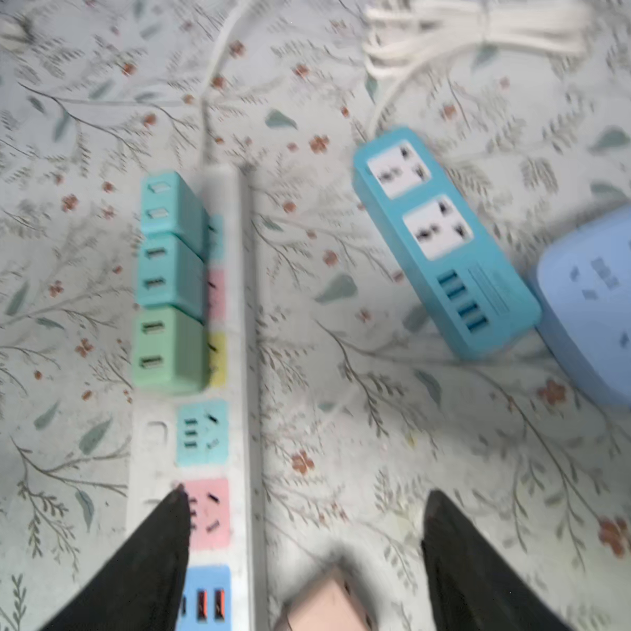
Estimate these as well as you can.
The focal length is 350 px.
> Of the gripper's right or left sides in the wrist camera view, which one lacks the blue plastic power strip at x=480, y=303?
left
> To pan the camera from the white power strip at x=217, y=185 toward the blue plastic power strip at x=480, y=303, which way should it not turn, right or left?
left
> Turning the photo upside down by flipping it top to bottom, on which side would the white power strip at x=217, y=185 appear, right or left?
left
